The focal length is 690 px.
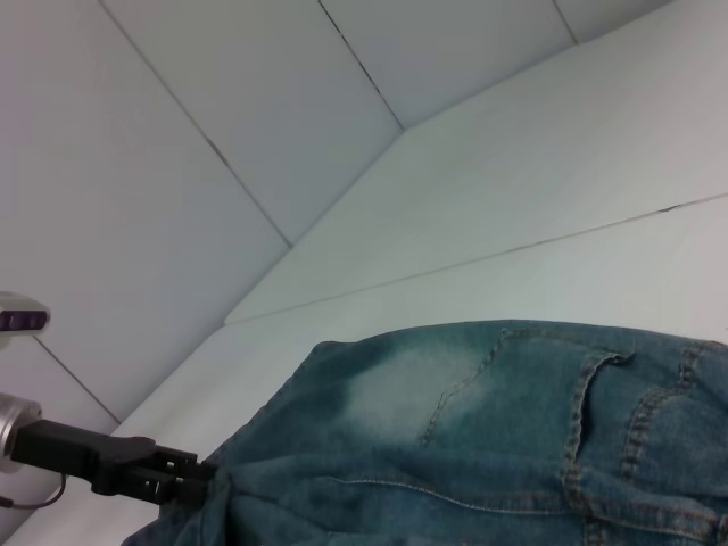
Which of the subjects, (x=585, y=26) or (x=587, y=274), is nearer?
(x=587, y=274)

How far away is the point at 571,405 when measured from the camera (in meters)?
0.346

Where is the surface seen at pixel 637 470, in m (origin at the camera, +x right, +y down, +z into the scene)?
(0.108, 0.079, 0.281)

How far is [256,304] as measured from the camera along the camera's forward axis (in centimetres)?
102.3

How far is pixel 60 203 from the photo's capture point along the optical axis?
931mm

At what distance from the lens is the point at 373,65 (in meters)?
1.288

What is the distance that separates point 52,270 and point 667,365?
31.89 inches

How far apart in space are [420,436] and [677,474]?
19.5 centimetres

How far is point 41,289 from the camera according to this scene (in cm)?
90.9

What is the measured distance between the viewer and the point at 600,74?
0.906 metres

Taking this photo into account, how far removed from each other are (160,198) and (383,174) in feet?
1.260

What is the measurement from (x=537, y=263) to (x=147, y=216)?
63.6 centimetres

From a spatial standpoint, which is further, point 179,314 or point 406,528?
point 179,314

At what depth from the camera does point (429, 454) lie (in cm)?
35.5

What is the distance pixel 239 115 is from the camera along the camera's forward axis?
44.13 inches

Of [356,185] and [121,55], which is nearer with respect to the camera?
[121,55]

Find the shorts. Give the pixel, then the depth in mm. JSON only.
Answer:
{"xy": [478, 456], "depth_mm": 318}

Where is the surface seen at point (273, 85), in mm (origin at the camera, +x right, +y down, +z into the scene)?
(-163, -319, 1169)
